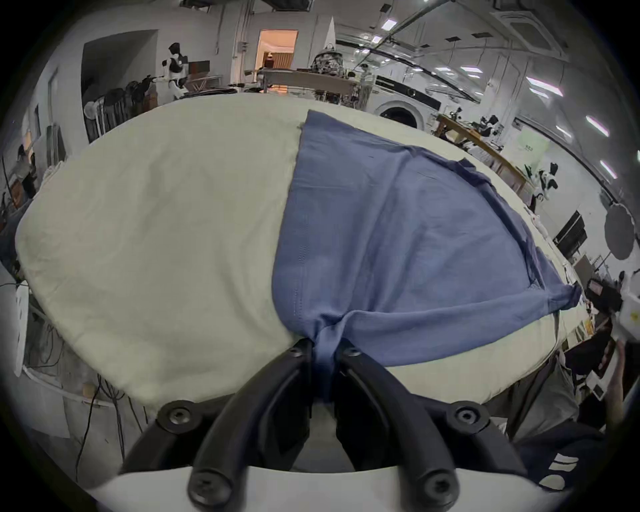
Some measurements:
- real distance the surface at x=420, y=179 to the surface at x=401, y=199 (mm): 106
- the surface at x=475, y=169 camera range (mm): 402
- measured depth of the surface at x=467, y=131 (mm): 1120
